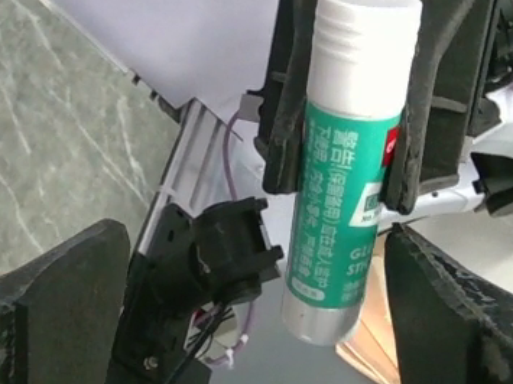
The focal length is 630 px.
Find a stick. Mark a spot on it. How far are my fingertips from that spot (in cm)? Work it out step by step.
Where the fingertips would meet: pixel (253, 233), depth ≈ 14.9 cm
Stick: pixel (346, 171), depth ≈ 12.7 cm
Ahead = object depth - fingertip depth = 12.7 - 14.9 = -2.2 cm
Right of the fingertips ≈ 2.0 cm
Down from the fingertips ≈ -1.5 cm
Straight-line distance = √(ahead² + right² + down²) = √((-2.2)² + 2.0² + (-1.5)²) = 3.3 cm
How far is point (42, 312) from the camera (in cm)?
9.6
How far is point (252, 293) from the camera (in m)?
0.55
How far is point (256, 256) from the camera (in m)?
0.54
